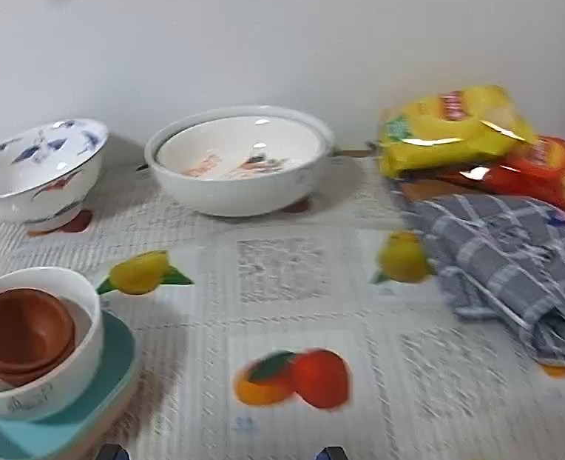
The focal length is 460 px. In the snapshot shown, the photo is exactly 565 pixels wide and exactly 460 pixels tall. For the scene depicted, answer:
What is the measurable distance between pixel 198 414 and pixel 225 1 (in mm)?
457

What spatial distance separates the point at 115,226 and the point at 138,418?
0.246 metres

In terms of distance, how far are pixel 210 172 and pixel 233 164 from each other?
1.25 inches

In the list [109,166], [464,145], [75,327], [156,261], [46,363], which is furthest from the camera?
[109,166]

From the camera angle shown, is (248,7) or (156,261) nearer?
(156,261)

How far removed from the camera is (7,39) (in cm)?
47.6

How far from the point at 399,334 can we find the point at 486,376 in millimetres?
78

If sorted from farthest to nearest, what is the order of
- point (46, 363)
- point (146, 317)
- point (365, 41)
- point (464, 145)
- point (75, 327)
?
point (365, 41) > point (464, 145) > point (146, 317) > point (75, 327) > point (46, 363)

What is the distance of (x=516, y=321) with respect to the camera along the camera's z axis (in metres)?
0.294

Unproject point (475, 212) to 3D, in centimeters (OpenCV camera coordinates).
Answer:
(18.8, -2.5, 42.1)

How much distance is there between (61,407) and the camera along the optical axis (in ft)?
0.820

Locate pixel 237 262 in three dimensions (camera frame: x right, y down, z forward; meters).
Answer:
(-0.041, 0.030, 0.417)

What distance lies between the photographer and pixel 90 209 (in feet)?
1.677

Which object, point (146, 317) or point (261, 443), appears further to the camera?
point (146, 317)

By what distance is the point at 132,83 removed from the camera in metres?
0.542

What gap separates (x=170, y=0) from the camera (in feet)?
1.613

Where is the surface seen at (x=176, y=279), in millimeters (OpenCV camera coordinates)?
(-95, 43, 400)

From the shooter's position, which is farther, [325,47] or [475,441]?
[325,47]

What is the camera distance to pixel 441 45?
552mm

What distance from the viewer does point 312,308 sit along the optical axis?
37.3 centimetres

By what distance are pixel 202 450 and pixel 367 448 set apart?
11.0 cm

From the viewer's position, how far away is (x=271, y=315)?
1.202ft

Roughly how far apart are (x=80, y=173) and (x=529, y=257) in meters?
0.448
